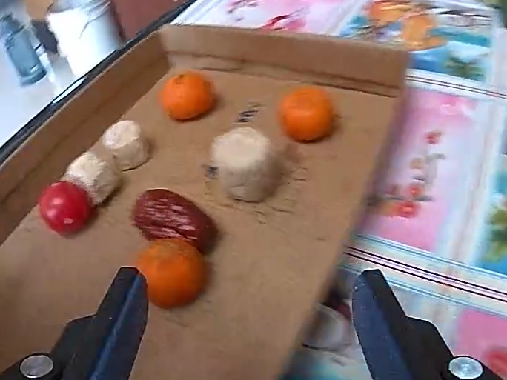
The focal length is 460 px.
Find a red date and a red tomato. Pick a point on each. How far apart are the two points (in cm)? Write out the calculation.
Red date: at (175, 216), depth ≈ 21.6 cm
Red tomato: at (66, 207), depth ≈ 23.6 cm
Gap in the image plane ≈ 6.5 cm
Depth gap = 23.6 - 21.6 = 2.0 cm
Total distance = √(gap in the image plane² + depth gap²) = √(6.5² + 2.0²) = 6.8 cm
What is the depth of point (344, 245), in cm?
20.9
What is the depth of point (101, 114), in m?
0.32
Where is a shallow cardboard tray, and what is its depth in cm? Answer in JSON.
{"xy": [292, 315], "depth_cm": 19.1}
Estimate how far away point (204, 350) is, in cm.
18.6
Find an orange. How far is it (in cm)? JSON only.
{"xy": [173, 274], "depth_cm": 19.1}
